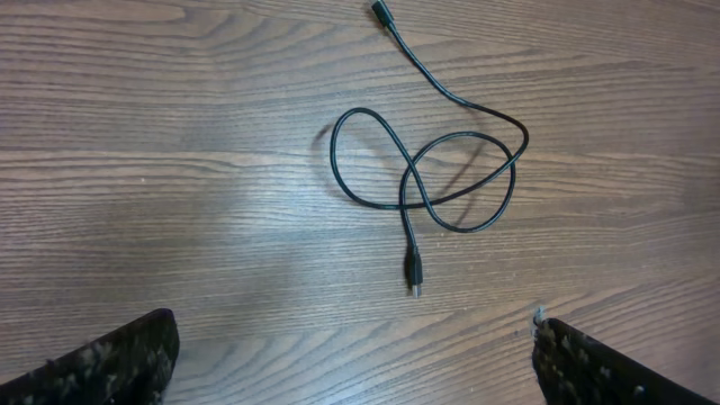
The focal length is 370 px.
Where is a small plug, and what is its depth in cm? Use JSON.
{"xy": [413, 262], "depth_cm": 35.3}
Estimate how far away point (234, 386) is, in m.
0.307
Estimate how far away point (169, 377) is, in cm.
9.3
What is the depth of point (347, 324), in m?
0.337
